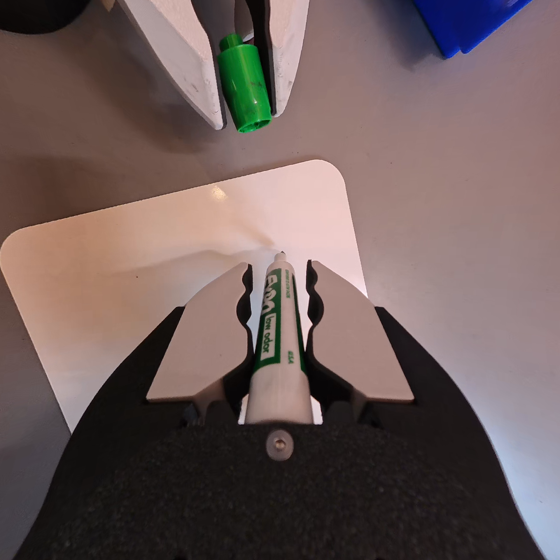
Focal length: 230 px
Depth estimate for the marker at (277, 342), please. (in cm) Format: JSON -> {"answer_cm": 7.6}
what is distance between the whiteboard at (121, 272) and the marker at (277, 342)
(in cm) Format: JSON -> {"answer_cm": 13.5}
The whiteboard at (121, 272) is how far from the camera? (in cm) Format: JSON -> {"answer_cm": 15.7}
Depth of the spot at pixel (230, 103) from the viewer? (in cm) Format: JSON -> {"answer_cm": 9.2}
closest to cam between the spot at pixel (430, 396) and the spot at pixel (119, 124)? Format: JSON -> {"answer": "spot at pixel (430, 396)"}
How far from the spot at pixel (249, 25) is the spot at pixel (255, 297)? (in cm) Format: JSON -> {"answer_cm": 14.7}
